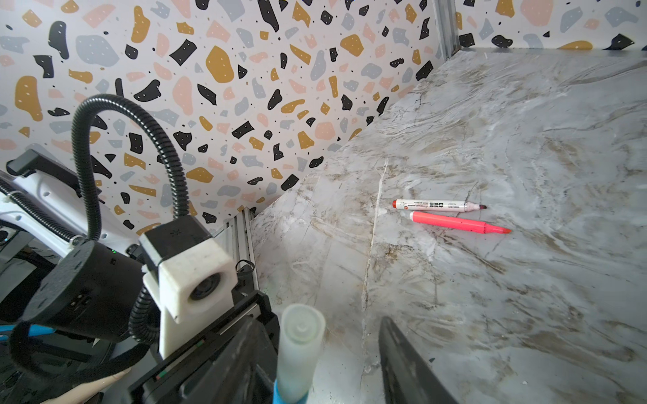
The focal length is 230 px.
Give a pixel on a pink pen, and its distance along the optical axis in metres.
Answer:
[455,222], 0.317 metres

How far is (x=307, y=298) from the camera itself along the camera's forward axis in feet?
1.25

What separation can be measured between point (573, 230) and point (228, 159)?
0.64 m

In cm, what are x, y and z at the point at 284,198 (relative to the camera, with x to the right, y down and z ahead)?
(-9.0, -0.3, 60.1)

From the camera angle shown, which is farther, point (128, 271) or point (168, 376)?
point (128, 271)

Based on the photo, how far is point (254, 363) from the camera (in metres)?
0.09

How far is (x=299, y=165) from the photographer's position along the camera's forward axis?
0.67 m

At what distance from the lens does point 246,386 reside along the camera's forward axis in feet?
0.26

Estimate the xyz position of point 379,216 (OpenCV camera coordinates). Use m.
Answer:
(0.109, 0.028, 0.406)

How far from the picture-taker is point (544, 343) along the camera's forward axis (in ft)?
0.71

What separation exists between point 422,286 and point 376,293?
63 mm

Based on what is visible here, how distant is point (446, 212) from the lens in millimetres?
345

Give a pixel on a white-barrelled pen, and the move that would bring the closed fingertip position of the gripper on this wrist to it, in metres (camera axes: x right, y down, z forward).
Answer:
(437, 205), offset (0.182, -0.042, 0.251)

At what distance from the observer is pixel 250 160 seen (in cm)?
62.1

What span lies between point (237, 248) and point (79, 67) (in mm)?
455

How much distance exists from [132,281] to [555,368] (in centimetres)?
37.4

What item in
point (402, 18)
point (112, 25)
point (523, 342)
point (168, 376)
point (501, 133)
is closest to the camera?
point (168, 376)

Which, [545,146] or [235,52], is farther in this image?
[235,52]

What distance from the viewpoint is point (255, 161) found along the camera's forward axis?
626mm
